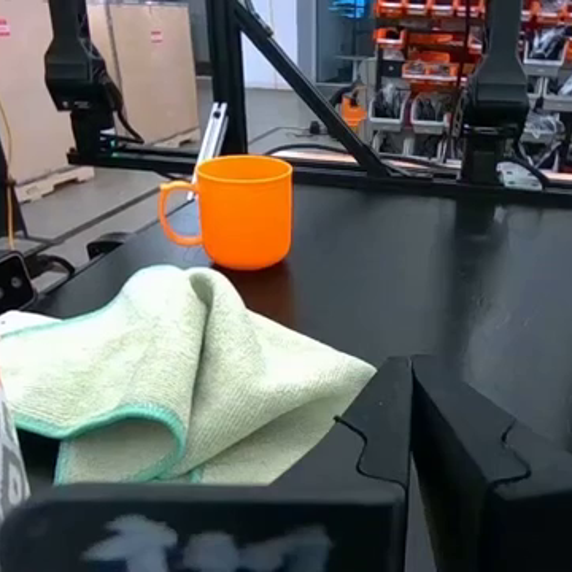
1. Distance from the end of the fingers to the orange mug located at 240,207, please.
~0.366 m
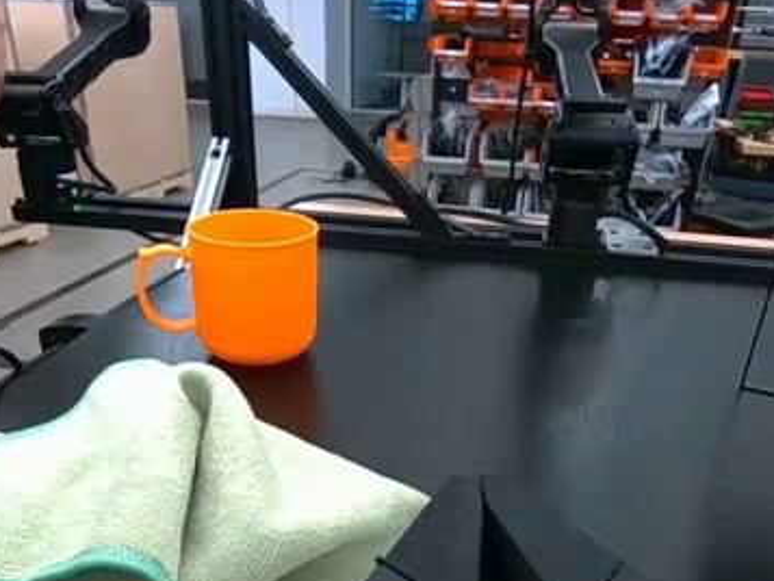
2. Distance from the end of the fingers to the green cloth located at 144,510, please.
~0.178 m
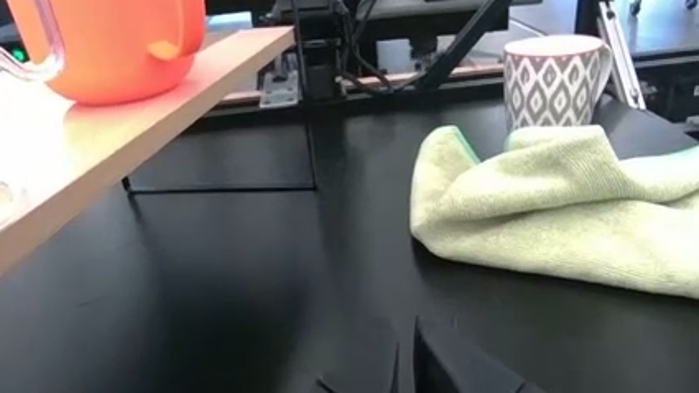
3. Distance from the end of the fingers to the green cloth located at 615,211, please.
~0.305 m
